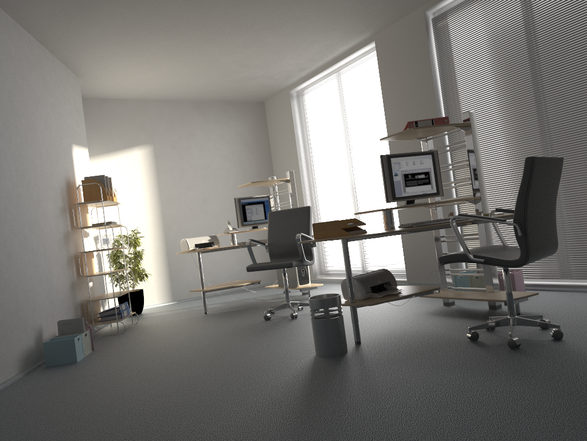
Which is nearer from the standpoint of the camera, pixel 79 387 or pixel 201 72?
pixel 79 387

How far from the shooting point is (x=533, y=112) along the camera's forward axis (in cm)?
451

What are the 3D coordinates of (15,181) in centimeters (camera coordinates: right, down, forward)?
(-226, -31, 414)

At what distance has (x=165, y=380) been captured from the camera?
3.15 m

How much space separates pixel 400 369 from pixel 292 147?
549 centimetres

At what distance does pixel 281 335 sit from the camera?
405 cm

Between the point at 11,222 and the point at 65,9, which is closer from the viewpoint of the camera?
the point at 11,222

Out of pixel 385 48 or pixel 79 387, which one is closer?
pixel 79 387

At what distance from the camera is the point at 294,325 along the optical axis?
442 centimetres

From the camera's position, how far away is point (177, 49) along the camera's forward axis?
5695 mm

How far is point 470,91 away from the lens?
505cm

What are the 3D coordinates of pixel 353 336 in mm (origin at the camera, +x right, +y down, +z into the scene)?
(433, 839, 3676)

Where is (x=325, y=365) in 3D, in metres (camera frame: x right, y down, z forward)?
(0.19, 0.86, 3.01)

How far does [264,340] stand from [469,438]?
2316 mm

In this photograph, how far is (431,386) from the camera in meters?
2.41

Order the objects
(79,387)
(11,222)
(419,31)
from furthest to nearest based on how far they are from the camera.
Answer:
(419,31) > (11,222) > (79,387)

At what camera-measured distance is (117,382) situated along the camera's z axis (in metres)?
3.26

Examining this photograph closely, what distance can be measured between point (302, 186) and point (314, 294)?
2.03 meters

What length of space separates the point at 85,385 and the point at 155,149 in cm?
469

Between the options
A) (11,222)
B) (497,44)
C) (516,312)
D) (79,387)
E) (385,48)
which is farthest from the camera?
(385,48)

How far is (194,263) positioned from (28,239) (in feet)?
11.3

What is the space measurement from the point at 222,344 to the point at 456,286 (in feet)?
7.72

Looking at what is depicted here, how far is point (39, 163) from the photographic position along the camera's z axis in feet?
15.4
